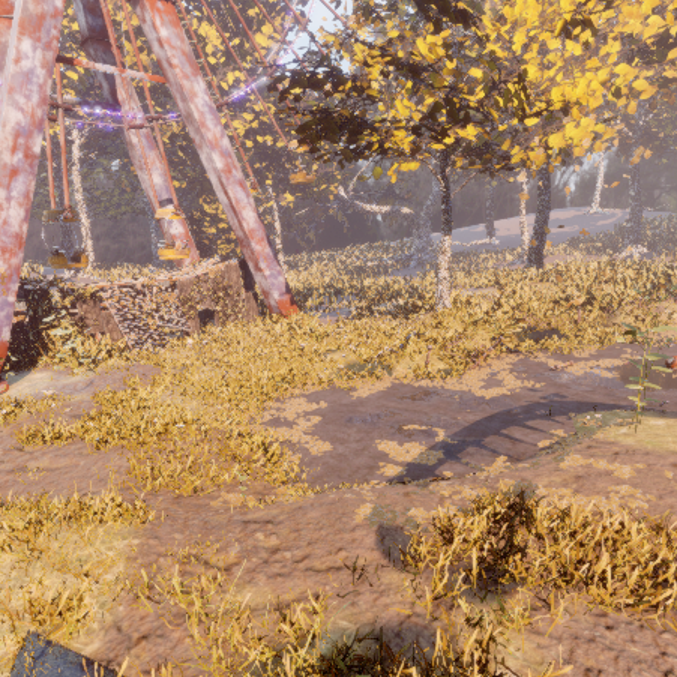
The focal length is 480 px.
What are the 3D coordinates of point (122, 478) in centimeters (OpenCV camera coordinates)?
(-447, 290, 962)

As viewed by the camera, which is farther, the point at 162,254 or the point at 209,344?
the point at 162,254

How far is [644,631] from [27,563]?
7.61 m

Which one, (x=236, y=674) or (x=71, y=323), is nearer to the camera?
(x=236, y=674)

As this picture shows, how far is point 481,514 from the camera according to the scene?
707cm

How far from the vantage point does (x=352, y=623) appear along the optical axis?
536 cm

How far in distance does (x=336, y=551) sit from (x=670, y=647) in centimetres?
391

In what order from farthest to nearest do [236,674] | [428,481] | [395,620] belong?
[428,481] > [395,620] > [236,674]

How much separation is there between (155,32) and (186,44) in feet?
4.57

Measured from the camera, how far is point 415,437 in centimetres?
1193

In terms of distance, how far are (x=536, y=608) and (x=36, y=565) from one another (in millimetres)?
6490

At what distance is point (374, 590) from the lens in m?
5.88

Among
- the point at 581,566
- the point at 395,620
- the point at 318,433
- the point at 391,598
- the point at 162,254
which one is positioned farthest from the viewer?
the point at 162,254

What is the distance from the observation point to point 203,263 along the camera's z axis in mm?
29754

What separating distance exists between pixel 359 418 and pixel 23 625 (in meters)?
9.23

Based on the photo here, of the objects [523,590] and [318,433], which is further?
[318,433]

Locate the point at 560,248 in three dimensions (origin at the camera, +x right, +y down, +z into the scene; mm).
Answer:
(27999, -11159, 62391)

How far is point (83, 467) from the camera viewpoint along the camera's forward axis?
398 inches

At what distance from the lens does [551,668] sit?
4.41 m

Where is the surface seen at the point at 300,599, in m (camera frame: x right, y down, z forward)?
(-0.47, 3.27, 5.78)

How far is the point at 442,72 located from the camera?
18652 mm

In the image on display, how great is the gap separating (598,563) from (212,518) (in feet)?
18.6

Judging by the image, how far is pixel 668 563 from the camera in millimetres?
5960
